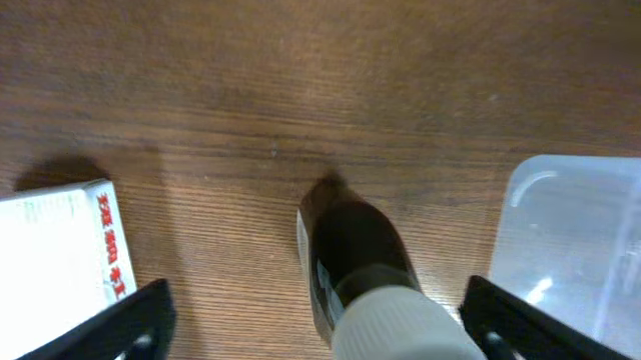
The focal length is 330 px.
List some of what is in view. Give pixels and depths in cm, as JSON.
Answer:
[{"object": "white cap", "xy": [403, 328], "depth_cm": 6.1}]

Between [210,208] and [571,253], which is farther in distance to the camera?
[571,253]

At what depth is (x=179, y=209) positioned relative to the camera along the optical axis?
15.8cm

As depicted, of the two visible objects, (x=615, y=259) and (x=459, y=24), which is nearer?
(x=459, y=24)

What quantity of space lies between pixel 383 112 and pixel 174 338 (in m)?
0.158

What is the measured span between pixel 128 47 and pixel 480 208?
19.4cm

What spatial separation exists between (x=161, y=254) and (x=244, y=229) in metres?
0.042

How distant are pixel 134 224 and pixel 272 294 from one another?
0.251ft

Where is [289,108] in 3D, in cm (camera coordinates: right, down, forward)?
(-1.6, -3.5, 15.9)

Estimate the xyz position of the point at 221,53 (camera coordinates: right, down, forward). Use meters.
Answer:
(-0.047, -0.060, 0.152)

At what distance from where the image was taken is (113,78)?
0.147 metres

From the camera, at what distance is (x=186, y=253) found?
0.529ft

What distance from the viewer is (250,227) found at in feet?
0.538

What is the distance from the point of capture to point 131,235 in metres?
0.157

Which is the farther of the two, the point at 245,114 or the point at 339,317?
the point at 245,114

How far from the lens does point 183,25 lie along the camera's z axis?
148 mm

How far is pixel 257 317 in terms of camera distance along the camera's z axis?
0.560 ft

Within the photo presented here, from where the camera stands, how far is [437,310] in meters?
0.067
